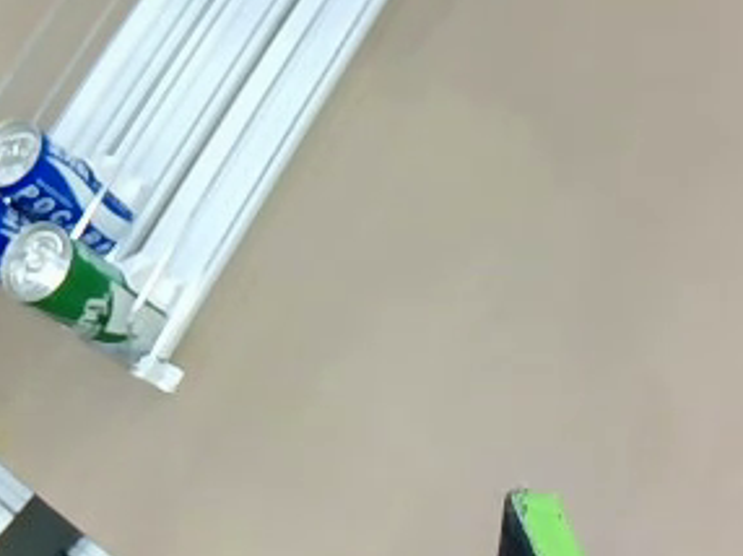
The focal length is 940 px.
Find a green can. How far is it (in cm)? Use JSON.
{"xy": [50, 274], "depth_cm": 55.9}
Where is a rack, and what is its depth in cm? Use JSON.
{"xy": [206, 55], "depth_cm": 75.7}
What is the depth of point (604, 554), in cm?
51.6
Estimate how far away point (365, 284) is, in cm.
64.0
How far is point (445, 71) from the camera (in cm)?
67.8
